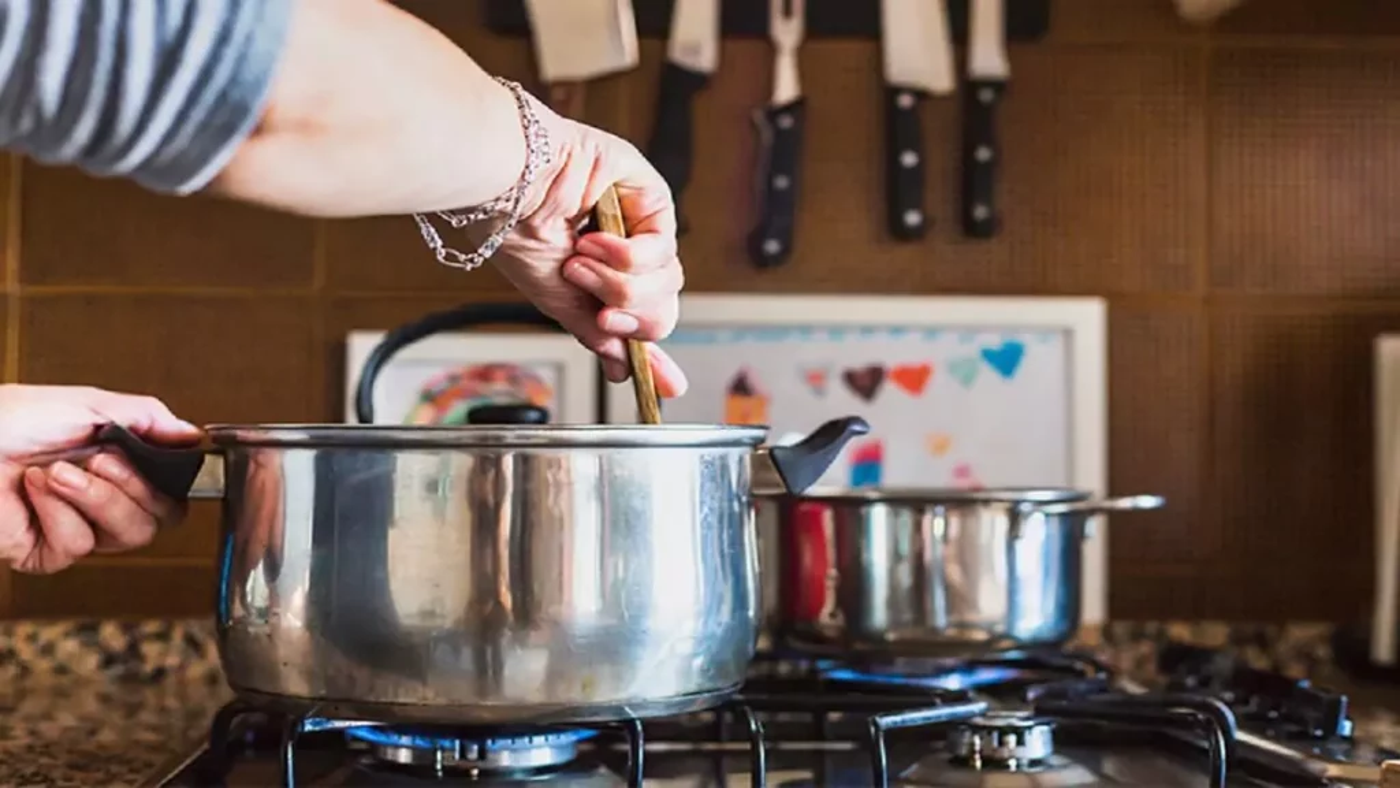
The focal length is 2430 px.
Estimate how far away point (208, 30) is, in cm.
83.0
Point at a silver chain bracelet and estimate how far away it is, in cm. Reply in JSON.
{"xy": [496, 204], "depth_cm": 106.0}
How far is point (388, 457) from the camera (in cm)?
106.8
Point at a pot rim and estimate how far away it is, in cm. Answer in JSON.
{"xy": [481, 437], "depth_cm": 106.1}
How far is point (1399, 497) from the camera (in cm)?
156.1
